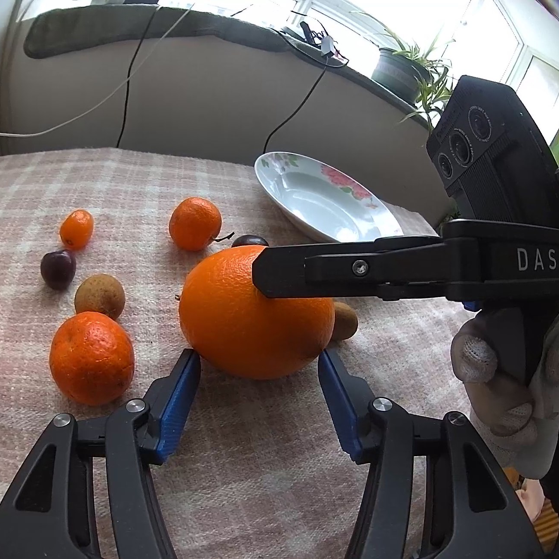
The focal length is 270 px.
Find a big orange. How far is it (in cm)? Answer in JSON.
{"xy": [256, 314], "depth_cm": 10.0}
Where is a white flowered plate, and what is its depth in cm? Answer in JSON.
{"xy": [326, 202], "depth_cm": 30.0}
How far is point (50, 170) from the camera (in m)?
0.182
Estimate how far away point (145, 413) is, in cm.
7.2
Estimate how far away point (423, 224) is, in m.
0.438
